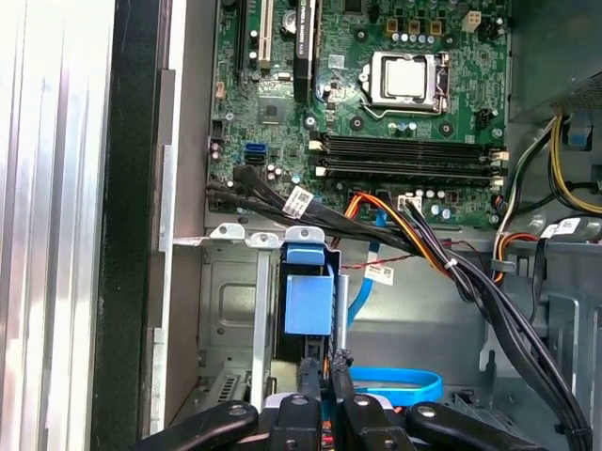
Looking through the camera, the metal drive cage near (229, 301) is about 31.9 centimetres away.
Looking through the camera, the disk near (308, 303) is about 16.6 centimetres away.
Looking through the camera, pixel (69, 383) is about 32.0 centimetres away.
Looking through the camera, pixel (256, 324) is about 16.8 centimetres away.
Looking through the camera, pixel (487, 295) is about 23.8 centimetres away.
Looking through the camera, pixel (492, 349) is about 26.5 centimetres away.
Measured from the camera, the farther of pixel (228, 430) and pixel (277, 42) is pixel (277, 42).
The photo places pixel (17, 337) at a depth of 31.9 centimetres.
